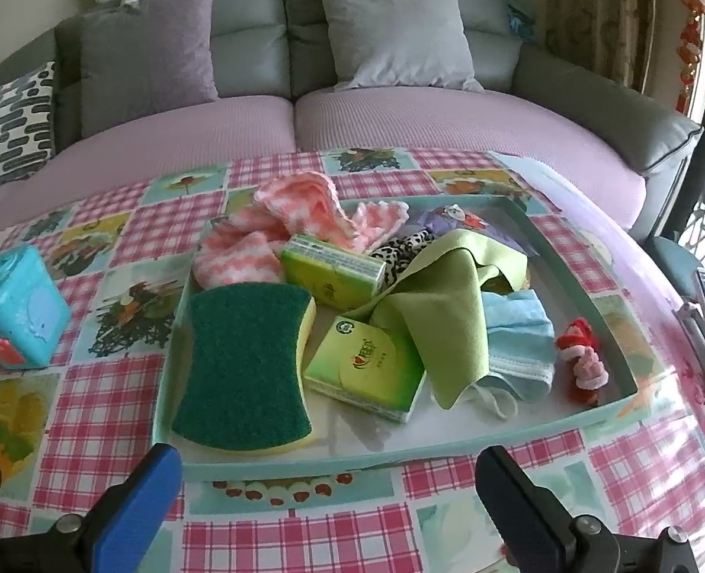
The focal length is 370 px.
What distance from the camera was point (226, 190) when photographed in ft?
1.385

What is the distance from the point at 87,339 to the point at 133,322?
4.8cm

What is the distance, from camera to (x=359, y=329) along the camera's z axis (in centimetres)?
21.7

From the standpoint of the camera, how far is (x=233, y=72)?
34.64 inches

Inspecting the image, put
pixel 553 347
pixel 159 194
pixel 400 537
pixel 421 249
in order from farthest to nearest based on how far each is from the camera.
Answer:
pixel 159 194 → pixel 421 249 → pixel 553 347 → pixel 400 537

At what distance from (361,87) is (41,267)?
83.4 centimetres

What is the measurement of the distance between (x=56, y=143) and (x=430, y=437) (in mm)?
1304

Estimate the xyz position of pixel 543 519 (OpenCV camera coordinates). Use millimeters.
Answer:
(45, 50, 62)

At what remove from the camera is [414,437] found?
0.190 m

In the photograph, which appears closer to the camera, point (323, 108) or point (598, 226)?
point (598, 226)

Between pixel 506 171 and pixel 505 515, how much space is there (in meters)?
0.472

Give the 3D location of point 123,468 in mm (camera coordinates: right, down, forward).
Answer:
(-141, 108, 171)

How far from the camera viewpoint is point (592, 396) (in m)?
0.193

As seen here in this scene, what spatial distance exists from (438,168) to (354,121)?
0.255 m

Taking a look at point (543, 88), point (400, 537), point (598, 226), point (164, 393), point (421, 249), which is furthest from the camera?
point (543, 88)

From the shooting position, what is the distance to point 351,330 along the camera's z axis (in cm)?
21.6

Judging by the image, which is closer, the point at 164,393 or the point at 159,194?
the point at 164,393

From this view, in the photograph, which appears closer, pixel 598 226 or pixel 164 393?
pixel 164 393

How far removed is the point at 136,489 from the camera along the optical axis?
0.223 feet

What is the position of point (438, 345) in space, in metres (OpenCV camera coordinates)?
(0.045, 0.030, 0.186)

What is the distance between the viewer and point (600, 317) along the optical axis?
219mm

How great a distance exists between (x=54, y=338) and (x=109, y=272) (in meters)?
0.096

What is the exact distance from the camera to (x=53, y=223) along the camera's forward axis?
0.410 meters
